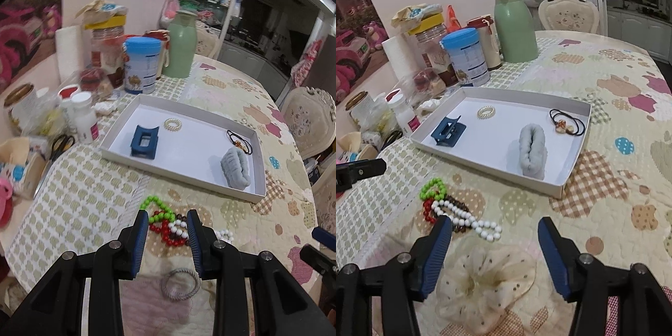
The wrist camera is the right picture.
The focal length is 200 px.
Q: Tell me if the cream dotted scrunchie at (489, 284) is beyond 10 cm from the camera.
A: Yes.
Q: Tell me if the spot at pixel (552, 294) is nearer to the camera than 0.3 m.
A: Yes.
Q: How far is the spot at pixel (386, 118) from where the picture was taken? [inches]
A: 18 in.
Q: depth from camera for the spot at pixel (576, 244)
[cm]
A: 23 cm.
